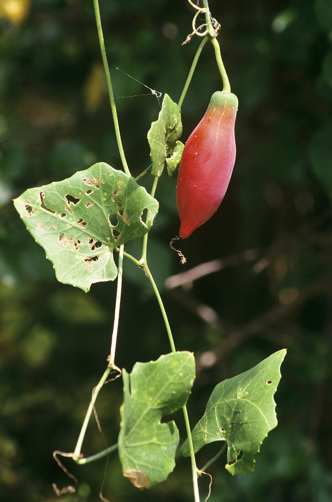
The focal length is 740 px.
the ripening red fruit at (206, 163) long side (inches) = 2
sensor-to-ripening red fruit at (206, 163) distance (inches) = 10
